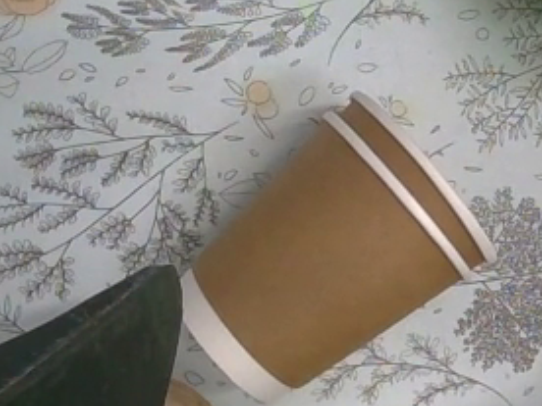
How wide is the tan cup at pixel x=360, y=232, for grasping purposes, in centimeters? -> Maybe 6.9 cm.
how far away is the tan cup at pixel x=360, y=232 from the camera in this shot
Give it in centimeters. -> Approximately 27.5 cm.
